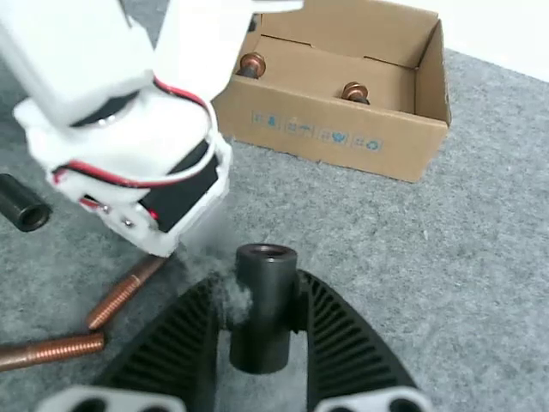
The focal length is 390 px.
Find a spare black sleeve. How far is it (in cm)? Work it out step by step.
Location: (21, 207)
Edge pixels: (6, 217), (31, 189)
Apparent span = √((31 - 6)² + (217 - 189)²) = 38 px
True span ≈ 1.9 cm
Depth = focal length × true span / apparent span = 390 × 1.9 / 38 = 19.5 cm
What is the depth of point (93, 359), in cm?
17.3
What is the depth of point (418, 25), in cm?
32.2
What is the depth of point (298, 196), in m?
0.24
